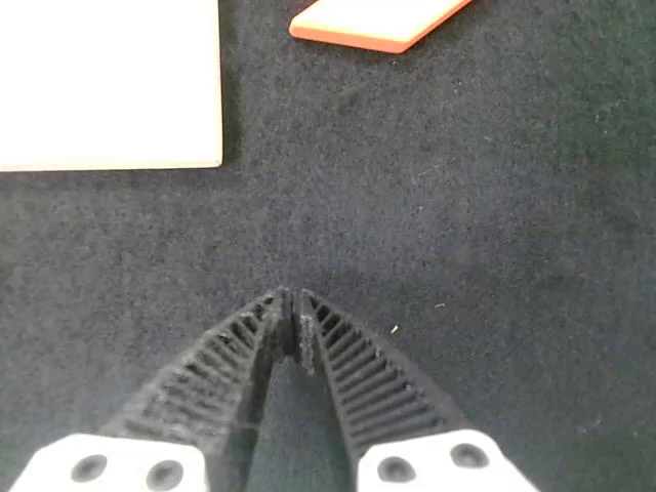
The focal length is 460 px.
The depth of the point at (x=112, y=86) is 14.4 cm.
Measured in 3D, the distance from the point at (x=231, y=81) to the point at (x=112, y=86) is 3.7 cm.
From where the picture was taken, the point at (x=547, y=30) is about 15.8 cm away.
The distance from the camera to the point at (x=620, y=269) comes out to 15.9 cm.
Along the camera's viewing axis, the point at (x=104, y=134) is 14.4 cm out.
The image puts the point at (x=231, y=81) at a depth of 15.5 cm.
